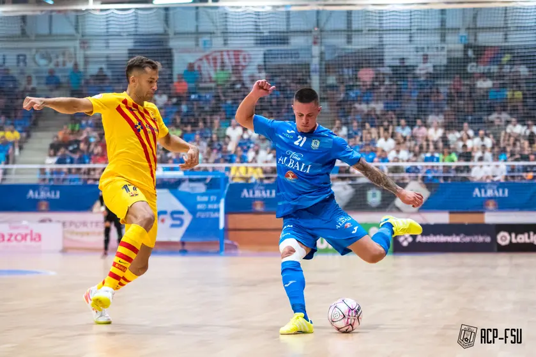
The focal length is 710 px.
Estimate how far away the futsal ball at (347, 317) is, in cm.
592.2
